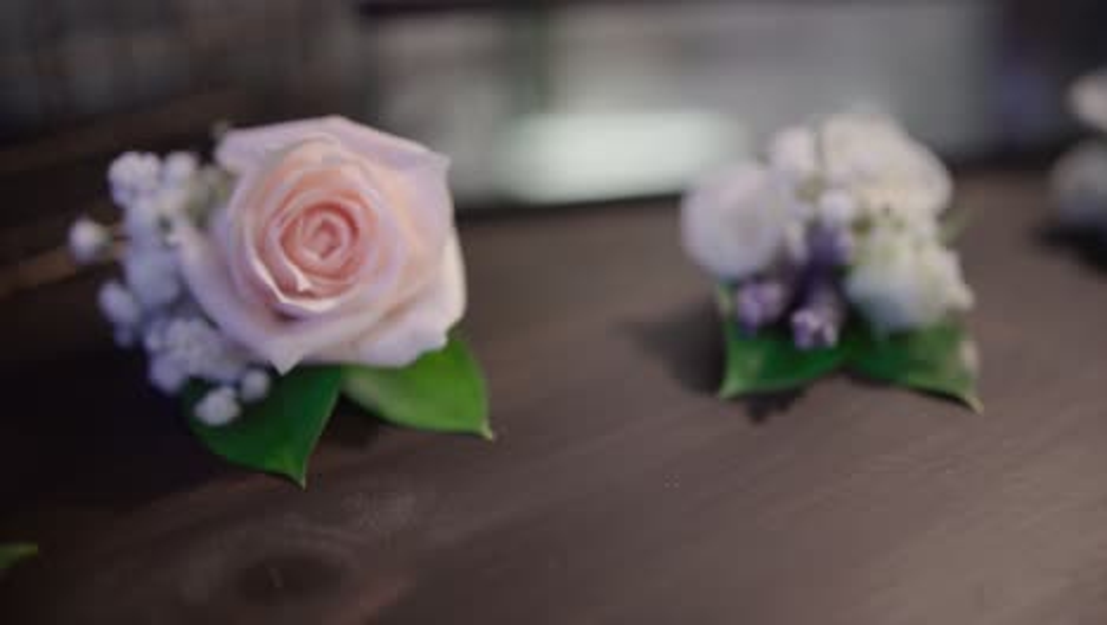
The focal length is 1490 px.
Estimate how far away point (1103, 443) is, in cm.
31.7
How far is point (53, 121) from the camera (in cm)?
38.5
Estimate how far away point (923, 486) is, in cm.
30.5
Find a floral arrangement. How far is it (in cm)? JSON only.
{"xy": [292, 285], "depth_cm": 30.7}
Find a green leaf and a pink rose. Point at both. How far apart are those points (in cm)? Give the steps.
Green leaf: pixel (275, 422), depth: about 31.4 cm
Pink rose: pixel (329, 247), depth: about 31.1 cm
Gap in the image plane: about 3.9 cm
Depth gap = 31.4 - 31.1 = 0.3 cm
Distance = sqrt(gap in the image plane^2 + depth gap^2) = sqrt(3.9^2 + 0.3^2) = 3.9 cm
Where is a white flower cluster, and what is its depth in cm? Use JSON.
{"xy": [831, 230], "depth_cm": 33.4}
